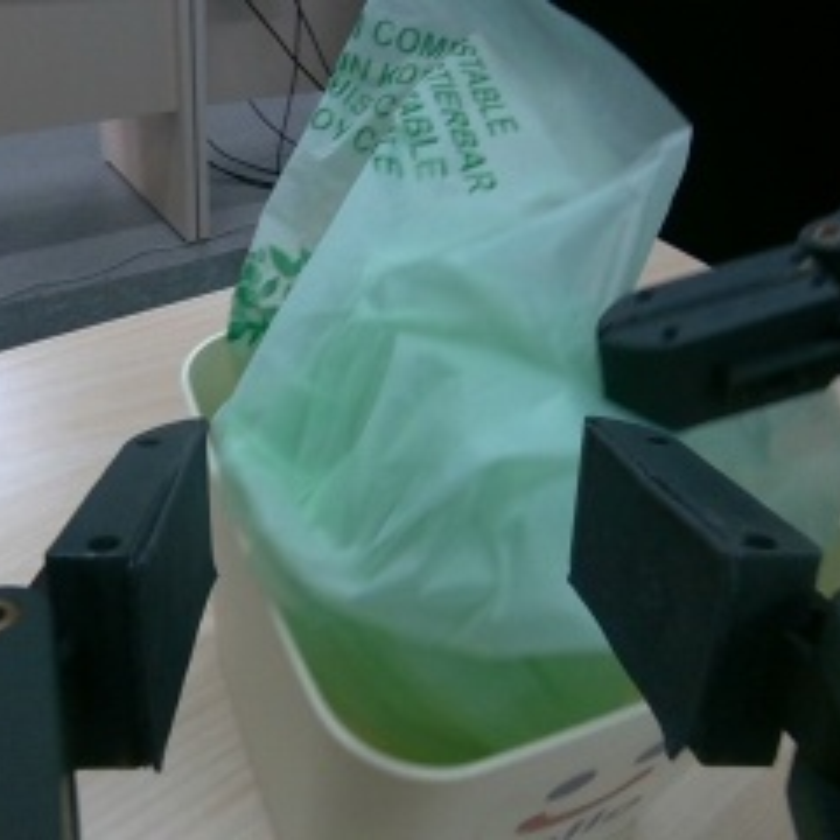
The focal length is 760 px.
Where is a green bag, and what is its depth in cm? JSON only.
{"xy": [474, 194], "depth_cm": 17.7}
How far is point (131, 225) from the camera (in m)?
1.905
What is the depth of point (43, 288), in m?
1.665
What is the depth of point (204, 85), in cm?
163.0
